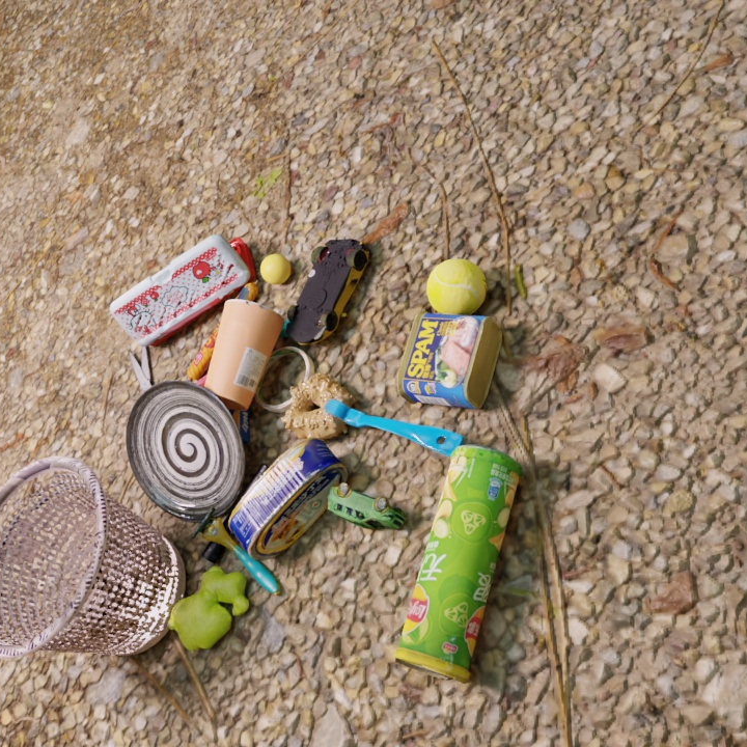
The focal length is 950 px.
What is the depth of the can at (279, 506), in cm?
106.0
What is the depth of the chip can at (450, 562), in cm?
91.0
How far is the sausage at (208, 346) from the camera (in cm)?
127.7
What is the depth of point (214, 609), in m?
1.07
